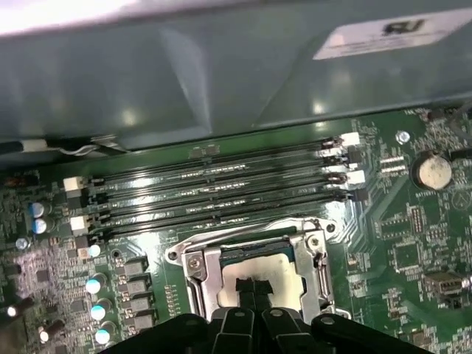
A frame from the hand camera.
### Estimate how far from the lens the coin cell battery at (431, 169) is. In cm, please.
17.2 centimeters.

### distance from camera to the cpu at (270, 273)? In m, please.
0.168 meters.

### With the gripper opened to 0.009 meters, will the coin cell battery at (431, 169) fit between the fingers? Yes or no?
No.

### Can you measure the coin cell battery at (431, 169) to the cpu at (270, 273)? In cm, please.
11.4 centimeters.

